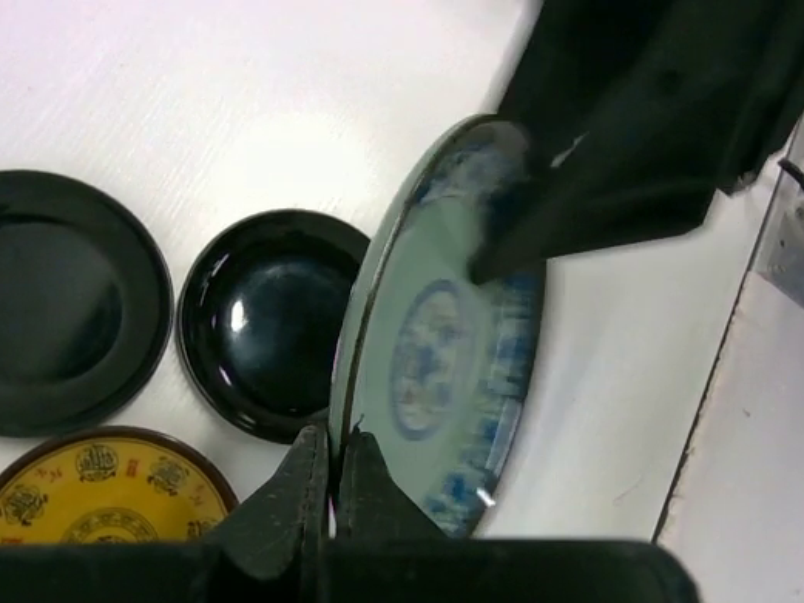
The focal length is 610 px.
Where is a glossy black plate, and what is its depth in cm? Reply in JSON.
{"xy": [22, 286], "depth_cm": 34.4}
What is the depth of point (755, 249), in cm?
54.4
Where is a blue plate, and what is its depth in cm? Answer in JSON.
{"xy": [437, 347], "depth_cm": 20.9}
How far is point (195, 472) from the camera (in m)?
0.364
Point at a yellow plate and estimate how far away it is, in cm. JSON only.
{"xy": [108, 485], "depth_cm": 35.2}
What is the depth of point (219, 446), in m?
0.376
